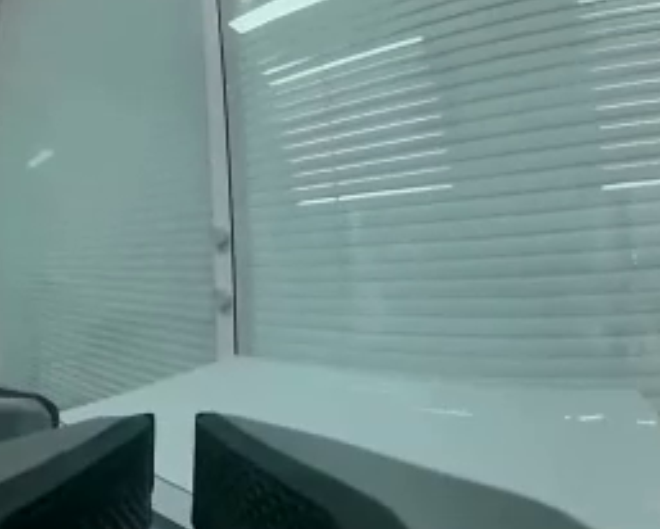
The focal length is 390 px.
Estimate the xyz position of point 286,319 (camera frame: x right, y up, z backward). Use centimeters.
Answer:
(-6.6, -8.7, -61.5)

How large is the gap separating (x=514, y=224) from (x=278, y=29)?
0.465 m

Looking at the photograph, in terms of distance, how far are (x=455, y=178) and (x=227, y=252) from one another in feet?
1.178

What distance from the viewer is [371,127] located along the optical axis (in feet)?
1.790

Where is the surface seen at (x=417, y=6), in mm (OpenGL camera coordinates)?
(143, 351, -500)

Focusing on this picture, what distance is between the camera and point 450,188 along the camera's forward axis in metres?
0.512

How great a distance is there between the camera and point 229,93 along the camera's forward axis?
629mm

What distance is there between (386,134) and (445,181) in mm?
102

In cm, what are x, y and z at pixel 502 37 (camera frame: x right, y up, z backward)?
(23.6, 27.7, -46.5)

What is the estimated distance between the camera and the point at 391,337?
1.822 ft

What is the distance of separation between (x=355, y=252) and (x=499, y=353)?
0.228 metres

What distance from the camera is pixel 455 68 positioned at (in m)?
0.492

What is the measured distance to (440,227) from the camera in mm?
520

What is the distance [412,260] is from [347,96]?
25.0 cm

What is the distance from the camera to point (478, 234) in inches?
19.75

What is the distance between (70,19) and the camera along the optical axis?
0.830 metres

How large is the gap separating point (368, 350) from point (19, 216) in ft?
3.956

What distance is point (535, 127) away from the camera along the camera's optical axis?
1.521 ft
